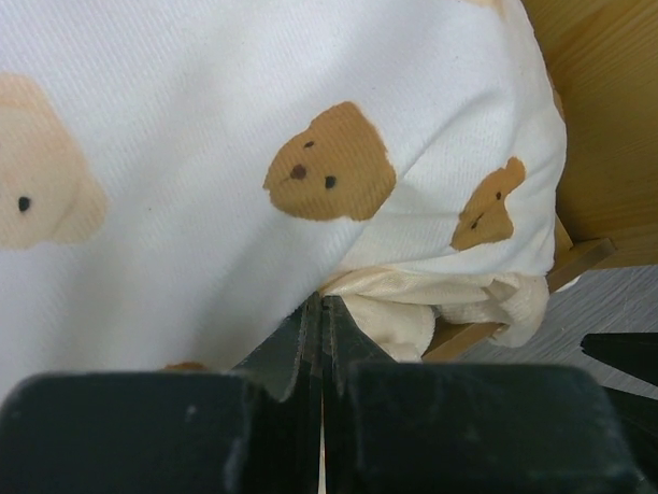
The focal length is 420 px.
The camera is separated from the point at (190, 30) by 11.1 centimeters.
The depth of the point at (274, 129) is 11.9 centimeters.
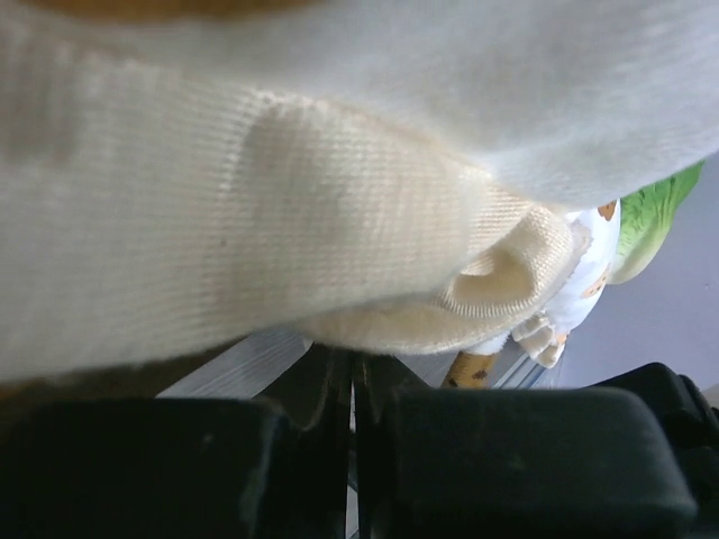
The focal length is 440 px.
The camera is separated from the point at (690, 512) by 3.0 centimeters.
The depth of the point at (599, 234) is 32.3 centimeters.
